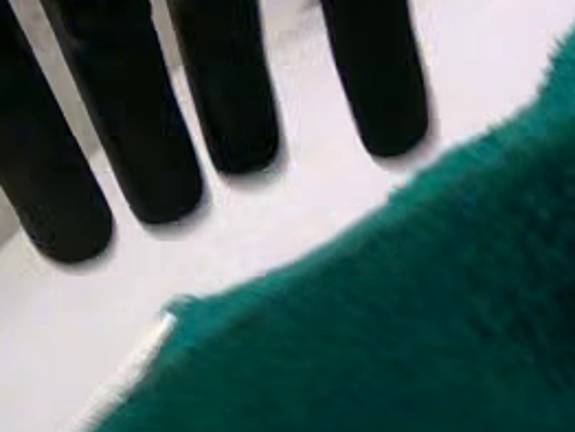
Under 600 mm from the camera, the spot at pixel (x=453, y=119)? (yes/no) yes
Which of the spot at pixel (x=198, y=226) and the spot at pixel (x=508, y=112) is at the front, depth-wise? the spot at pixel (x=508, y=112)
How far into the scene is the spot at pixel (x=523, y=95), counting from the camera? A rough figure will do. ~296 mm
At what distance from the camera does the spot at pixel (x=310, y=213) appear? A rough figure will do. ~324 mm
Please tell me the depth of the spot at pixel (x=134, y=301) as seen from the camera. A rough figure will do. ~362 mm
